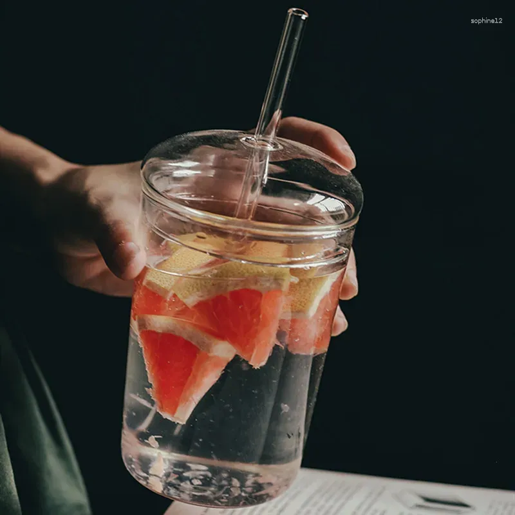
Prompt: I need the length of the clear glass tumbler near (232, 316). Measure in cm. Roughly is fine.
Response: 15

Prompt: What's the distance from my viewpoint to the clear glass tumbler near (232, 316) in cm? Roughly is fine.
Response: 43

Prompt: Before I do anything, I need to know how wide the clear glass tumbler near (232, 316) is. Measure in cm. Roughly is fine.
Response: 8

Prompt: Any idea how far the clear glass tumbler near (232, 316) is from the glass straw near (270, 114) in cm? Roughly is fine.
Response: 9

